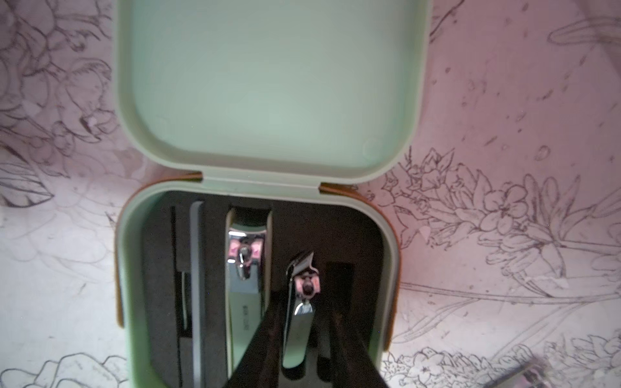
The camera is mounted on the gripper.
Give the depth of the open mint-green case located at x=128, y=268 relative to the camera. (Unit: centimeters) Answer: The open mint-green case located at x=128, y=268 sits about 9.4 cm away.
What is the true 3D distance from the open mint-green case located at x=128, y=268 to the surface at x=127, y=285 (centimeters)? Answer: I get 0.8 cm.
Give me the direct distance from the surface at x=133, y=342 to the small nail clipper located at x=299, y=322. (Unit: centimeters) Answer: About 8.0 cm apart.
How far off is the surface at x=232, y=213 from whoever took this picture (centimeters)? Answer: Roughly 9.0 cm from the viewpoint.
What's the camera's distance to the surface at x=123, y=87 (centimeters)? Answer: Close to 8.7 cm.
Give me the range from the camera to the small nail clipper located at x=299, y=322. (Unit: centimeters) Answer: That's 9.7 cm.
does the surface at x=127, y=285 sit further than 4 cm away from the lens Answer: Yep.
